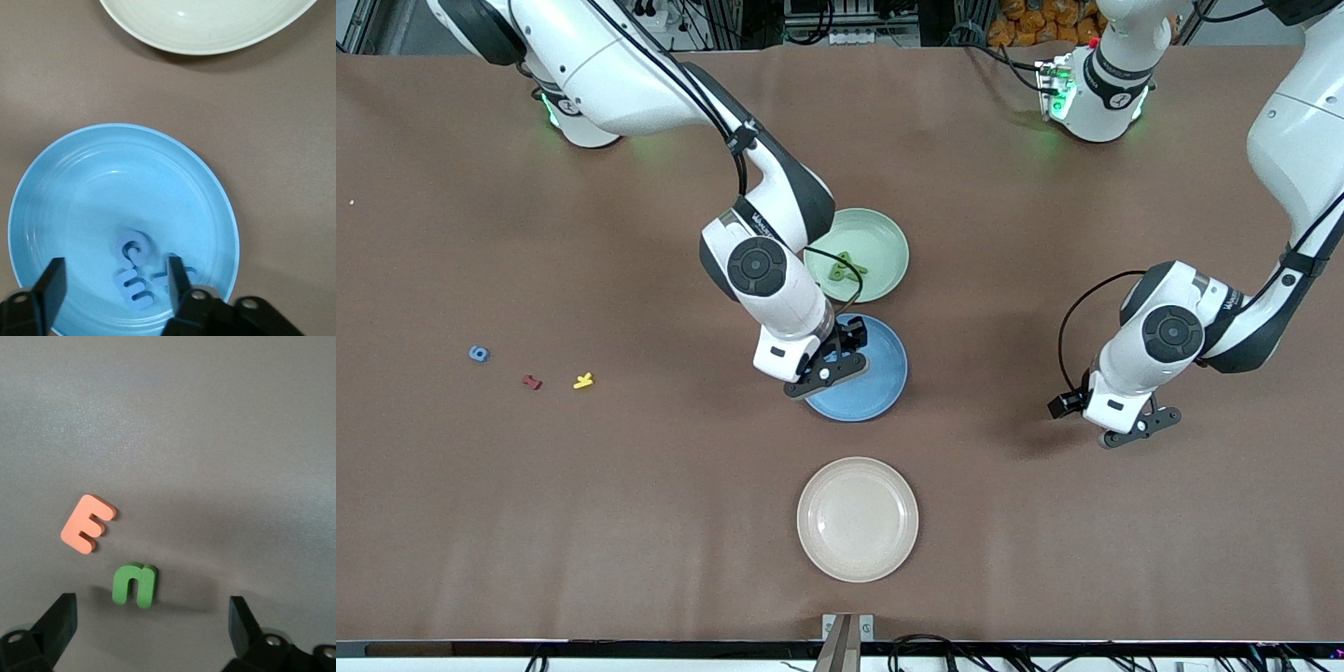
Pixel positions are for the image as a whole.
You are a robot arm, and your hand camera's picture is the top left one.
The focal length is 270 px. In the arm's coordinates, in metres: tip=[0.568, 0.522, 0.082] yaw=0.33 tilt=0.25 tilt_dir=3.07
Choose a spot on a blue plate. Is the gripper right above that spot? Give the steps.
Blue plate: pixel (50, 203)
Spot straight below the gripper: (139, 237)
Error right in the image ≈ -0.083 m
Error up in the image ≈ 0.027 m
Image right, in the arm's axes = (cos(yaw), sin(yaw)) = (cos(0.33), sin(0.33)) = (0.946, 0.324)
Image up, in the arm's axes = (-sin(yaw), cos(yaw)) = (-0.324, 0.946)
Move = error right * image right + error up * image up = -0.083 * (0.946, 0.324) + 0.027 * (-0.324, 0.946) = (-0.087, -0.001) m
Goal = tip + move = (0.568, 0.522) + (-0.087, -0.001) = (0.481, 0.521) m
Distance to move = sqrt((-0.087)^2 + (-0.001)^2) = 0.087 m
Lined up (within 0.02 m)? 0.087 >= 0.02, so no
